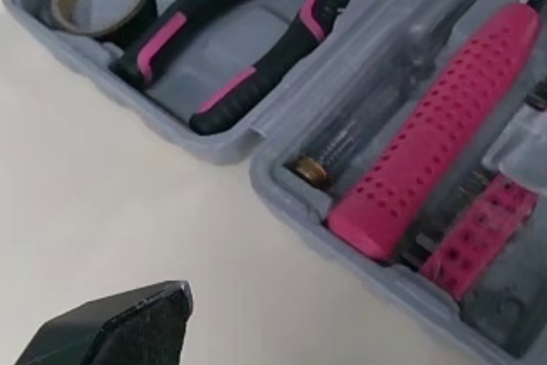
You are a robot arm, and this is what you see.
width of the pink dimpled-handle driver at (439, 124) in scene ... 2 cm.
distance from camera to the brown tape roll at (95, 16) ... 27 cm.
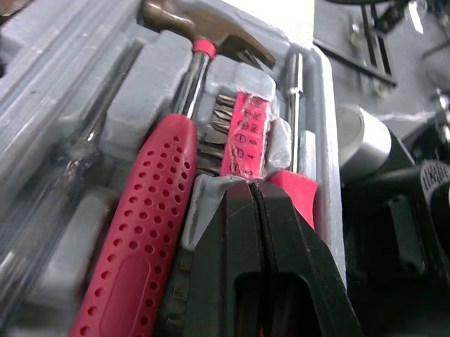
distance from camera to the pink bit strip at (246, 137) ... 12 cm.
